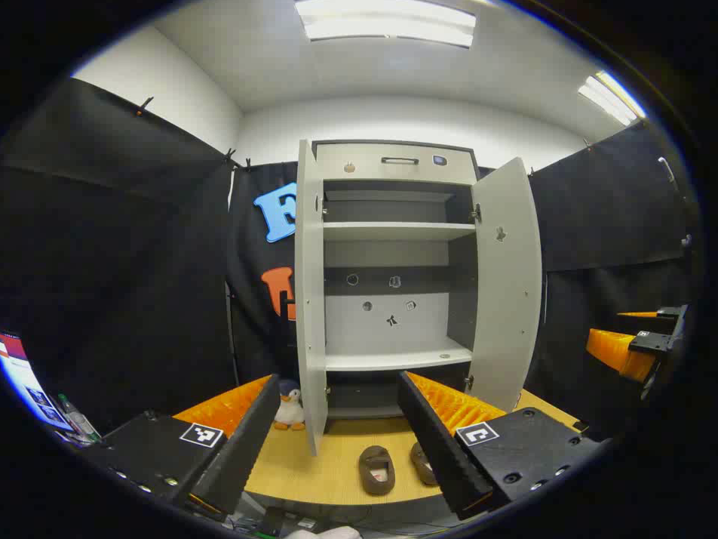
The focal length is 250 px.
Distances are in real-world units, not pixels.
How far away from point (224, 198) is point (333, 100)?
1433 millimetres

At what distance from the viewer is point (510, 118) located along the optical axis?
1.573 m

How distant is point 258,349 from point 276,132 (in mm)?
1729

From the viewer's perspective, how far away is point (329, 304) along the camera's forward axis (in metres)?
0.881

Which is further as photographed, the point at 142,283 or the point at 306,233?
the point at 142,283

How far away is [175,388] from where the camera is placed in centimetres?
62.7

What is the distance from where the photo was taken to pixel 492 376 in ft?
1.649

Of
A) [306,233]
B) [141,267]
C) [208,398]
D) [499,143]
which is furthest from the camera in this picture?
[499,143]

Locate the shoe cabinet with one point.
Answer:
(499,284)

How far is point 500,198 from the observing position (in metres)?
0.519

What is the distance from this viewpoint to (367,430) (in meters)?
0.620

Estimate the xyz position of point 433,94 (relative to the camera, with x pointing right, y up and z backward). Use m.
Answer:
(0.685, 1.748, -1.522)

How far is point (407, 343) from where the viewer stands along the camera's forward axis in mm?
888

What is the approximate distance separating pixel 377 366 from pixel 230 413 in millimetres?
584

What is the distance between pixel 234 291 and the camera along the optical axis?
1.044m

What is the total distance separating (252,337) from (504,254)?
1115 mm

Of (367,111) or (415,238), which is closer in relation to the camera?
(415,238)

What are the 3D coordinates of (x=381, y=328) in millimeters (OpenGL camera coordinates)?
(86, -255, -887)
